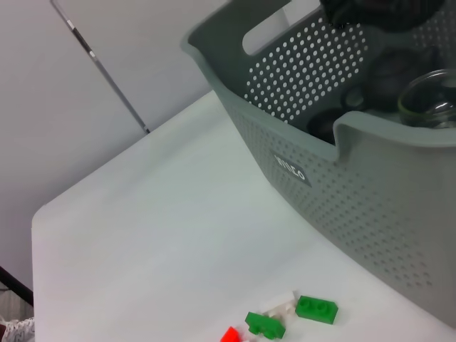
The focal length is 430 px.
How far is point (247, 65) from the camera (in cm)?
48.1
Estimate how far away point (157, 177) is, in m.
0.652
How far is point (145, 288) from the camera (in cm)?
48.4
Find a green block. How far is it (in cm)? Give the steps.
Location: (317, 308)
Edge pixels: (296, 305), (336, 314)
Span in the image = sqrt((336 - 296)^2 + (314 - 305)^2) = 41 px
Physical span: about 3.3 cm
Distance from the camera = focal length * physical span / span in the image = 430 * 3.3 / 41 = 34.6 cm
